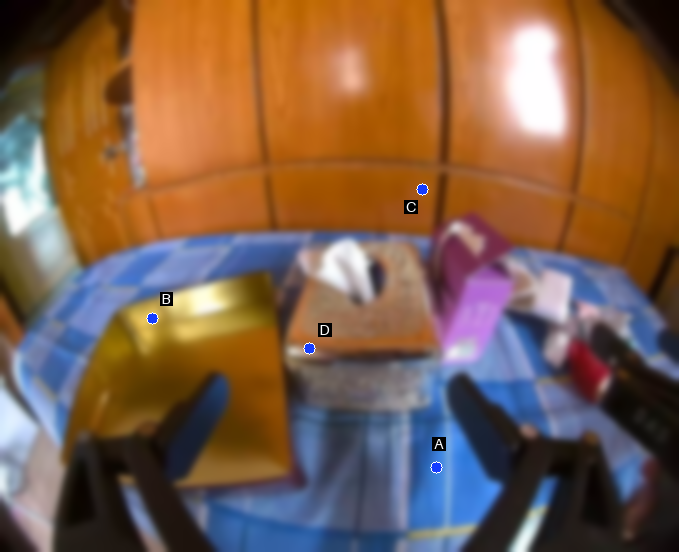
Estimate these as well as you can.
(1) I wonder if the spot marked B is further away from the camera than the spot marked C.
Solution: no
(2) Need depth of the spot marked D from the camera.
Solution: 0.181 m
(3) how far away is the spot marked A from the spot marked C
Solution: 0.504 m
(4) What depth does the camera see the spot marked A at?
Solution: 0.177 m
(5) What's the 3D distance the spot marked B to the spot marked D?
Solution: 0.312 m
